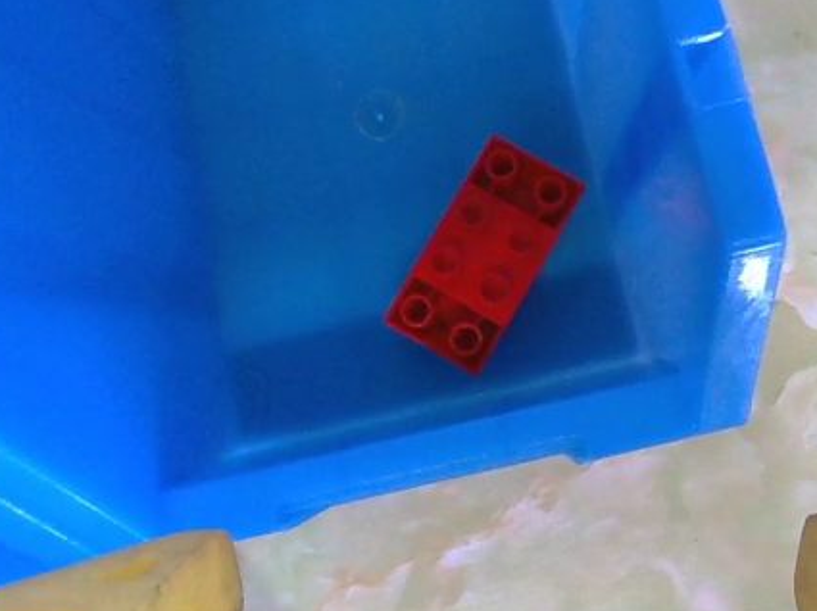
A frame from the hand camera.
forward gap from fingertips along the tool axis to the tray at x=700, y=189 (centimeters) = 5
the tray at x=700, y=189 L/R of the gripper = right
